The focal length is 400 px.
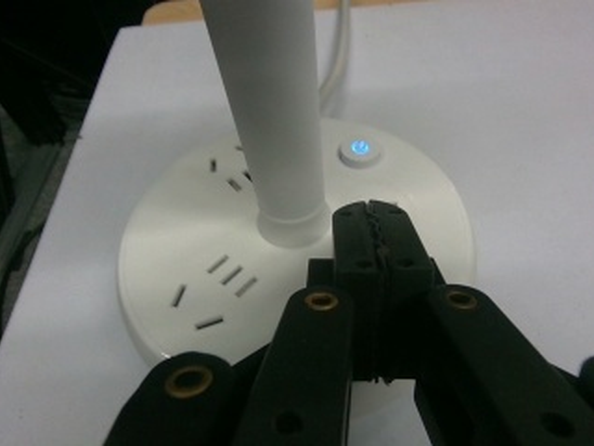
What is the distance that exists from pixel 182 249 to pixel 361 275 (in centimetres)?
7.5

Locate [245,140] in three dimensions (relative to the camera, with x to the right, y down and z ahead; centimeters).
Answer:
(-1.3, -2.1, 10.6)

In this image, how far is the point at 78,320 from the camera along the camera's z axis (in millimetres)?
157

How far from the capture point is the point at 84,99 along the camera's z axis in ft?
4.07

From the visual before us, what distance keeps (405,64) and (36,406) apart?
248 mm

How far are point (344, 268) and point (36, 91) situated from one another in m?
1.43

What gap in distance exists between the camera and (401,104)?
0.22m

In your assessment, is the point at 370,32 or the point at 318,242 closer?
the point at 318,242

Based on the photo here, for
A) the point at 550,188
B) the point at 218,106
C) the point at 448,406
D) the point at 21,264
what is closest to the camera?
the point at 448,406

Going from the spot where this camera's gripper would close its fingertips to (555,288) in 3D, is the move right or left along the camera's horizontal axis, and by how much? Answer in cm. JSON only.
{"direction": "right", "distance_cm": 7.8}

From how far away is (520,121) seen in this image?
0.671 feet

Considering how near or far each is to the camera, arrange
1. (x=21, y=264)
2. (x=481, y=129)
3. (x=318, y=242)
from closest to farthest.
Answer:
(x=318, y=242), (x=481, y=129), (x=21, y=264)

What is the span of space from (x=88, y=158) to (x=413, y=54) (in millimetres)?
201

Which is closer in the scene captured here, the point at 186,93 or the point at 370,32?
the point at 186,93

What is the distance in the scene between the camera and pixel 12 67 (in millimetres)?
1166

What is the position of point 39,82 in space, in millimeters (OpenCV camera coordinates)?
(-741, -407, 1222)

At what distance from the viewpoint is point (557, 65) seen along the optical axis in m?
0.23

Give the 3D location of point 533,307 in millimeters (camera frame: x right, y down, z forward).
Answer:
(86, 31, 139)

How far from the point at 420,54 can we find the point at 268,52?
20.3 cm

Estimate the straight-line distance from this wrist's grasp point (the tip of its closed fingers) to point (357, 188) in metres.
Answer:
0.04

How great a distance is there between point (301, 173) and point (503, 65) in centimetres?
19.7

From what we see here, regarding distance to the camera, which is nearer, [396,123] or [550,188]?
[550,188]

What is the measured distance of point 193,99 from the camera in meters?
0.24

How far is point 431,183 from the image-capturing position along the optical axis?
14.2 centimetres

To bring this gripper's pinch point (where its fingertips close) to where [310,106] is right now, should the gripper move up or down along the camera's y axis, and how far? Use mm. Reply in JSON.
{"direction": "up", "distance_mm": 36}

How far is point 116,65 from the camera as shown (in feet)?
0.90

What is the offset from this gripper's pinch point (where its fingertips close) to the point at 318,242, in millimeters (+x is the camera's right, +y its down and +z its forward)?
(-12, -1, 17)
